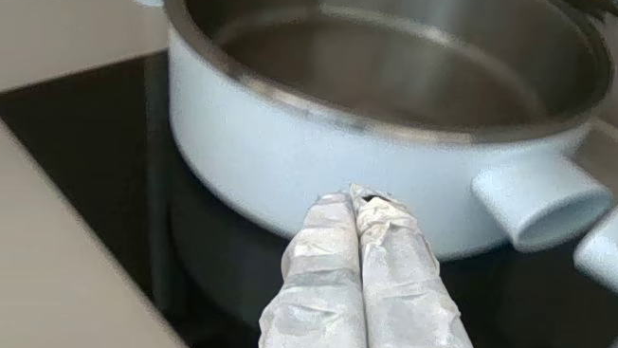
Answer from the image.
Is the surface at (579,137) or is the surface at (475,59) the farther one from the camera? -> surface at (475,59)
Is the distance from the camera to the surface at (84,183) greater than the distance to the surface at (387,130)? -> yes
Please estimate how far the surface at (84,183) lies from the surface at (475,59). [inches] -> 14.6
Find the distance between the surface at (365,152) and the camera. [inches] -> 13.8
